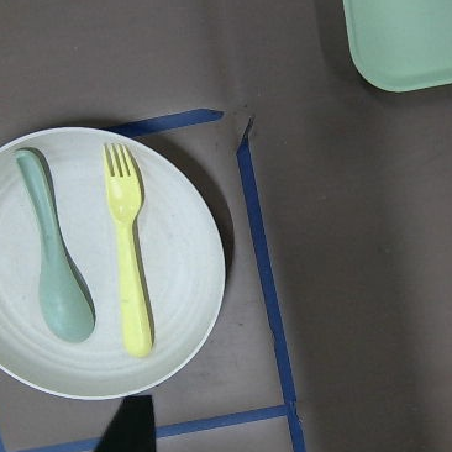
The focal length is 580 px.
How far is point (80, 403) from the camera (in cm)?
47.2
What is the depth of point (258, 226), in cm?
43.7
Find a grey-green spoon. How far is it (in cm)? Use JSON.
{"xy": [67, 310], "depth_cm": 43.3}
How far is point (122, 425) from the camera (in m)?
0.12
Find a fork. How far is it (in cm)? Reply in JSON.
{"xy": [122, 178], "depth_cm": 41.0}
